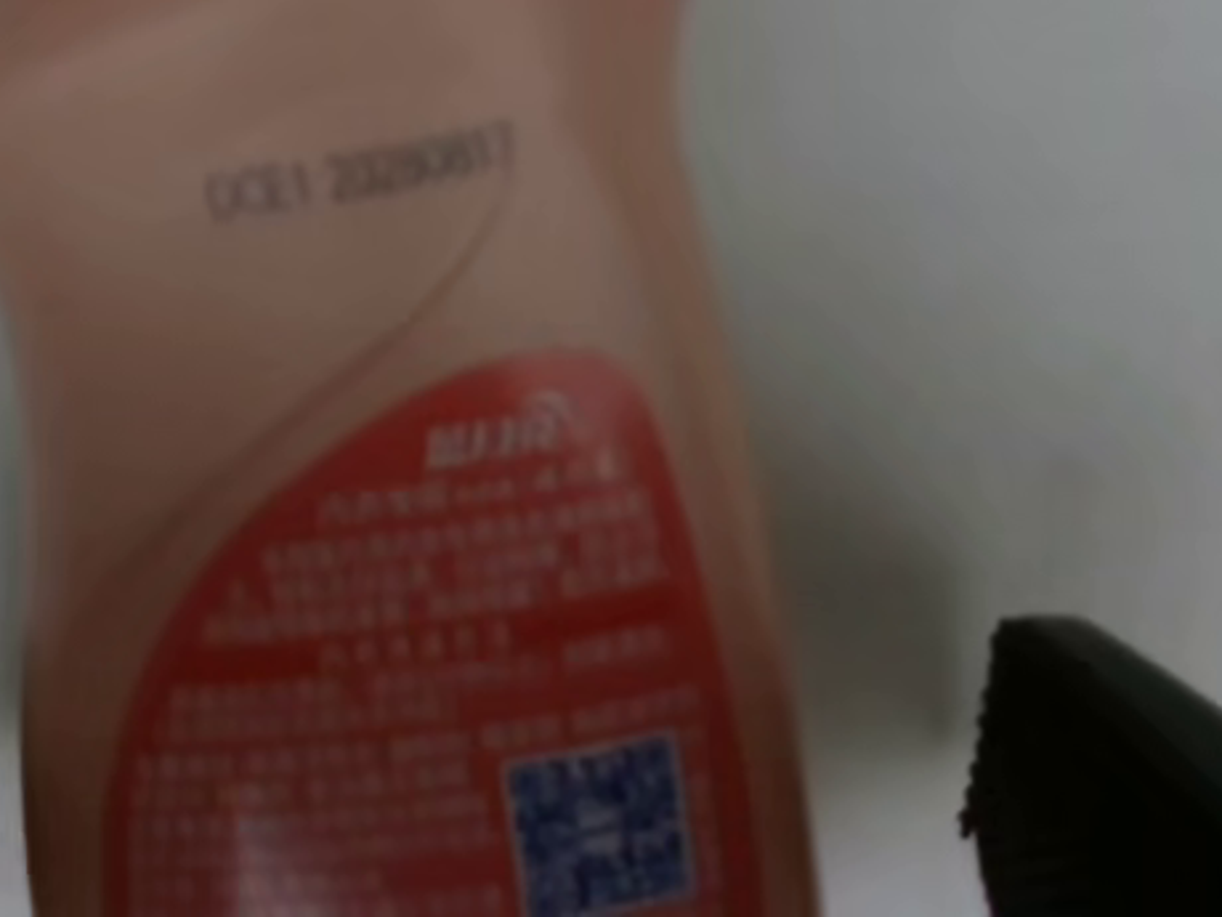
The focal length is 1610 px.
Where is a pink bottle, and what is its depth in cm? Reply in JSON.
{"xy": [288, 126], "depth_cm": 9.0}
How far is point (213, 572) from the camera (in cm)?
9.7
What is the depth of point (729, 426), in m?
0.102
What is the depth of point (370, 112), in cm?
9.0
